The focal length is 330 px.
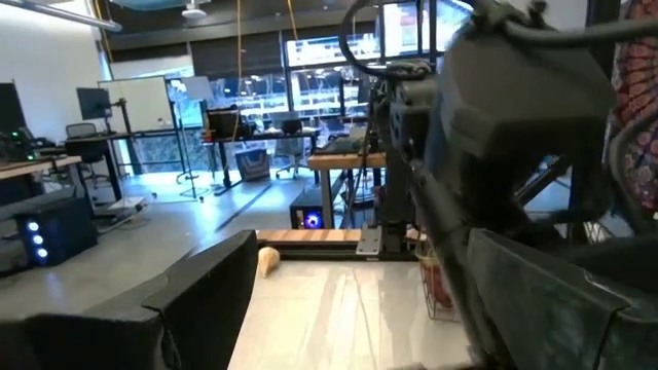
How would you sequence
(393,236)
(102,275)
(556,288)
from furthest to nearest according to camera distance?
1. (102,275)
2. (393,236)
3. (556,288)

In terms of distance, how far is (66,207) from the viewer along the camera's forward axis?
111.69 inches

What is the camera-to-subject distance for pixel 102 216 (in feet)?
11.54

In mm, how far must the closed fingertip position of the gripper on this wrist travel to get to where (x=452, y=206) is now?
84

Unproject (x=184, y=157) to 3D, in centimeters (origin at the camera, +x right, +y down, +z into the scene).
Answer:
(-207.1, -42.7, 465.1)

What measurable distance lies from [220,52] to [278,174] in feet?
6.06

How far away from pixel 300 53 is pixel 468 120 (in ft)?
15.19

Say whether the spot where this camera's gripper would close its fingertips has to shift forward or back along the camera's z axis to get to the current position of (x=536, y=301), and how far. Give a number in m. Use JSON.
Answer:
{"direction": "back", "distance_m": 0.034}

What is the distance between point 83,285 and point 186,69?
331.7cm

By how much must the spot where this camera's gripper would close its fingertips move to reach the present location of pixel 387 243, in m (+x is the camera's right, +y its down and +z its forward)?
(0.112, 0.103, 0.631)

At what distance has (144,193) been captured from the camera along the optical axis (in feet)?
13.78

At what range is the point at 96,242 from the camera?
10.302 feet

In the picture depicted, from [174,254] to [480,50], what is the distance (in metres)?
3.04

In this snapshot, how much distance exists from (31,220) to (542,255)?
11.624ft

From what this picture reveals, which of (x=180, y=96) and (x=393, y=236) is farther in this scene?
(x=180, y=96)

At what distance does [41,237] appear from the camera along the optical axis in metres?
2.65

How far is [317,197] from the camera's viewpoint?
2451 mm

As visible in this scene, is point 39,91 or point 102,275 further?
point 39,91

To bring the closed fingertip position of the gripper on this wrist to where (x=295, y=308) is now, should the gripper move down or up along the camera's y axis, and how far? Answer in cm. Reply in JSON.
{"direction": "down", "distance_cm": 19.2}

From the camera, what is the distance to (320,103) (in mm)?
4415

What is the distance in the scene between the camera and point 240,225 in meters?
3.24

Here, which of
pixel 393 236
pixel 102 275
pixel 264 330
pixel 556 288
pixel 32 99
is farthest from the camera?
pixel 32 99

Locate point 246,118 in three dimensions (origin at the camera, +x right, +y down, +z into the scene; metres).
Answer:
(-1.088, -0.879, 4.207)

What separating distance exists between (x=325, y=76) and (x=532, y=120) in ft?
14.61

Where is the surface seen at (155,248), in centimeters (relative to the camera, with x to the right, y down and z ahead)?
(-156.0, 53.0, 292.5)

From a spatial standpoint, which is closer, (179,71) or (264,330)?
(264,330)

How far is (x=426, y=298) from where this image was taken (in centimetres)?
57.6
